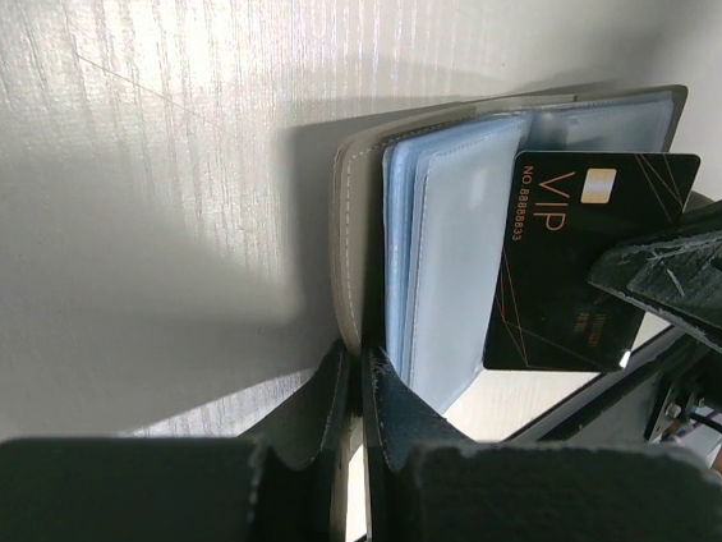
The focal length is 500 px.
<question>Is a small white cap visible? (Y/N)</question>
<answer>N</answer>
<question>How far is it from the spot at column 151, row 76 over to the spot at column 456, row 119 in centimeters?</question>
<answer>7.4 centimetres</answer>
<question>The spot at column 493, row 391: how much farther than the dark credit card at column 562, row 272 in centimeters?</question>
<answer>5.3 centimetres</answer>
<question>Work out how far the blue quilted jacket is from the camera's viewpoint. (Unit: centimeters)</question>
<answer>I can't see the blue quilted jacket here.</answer>
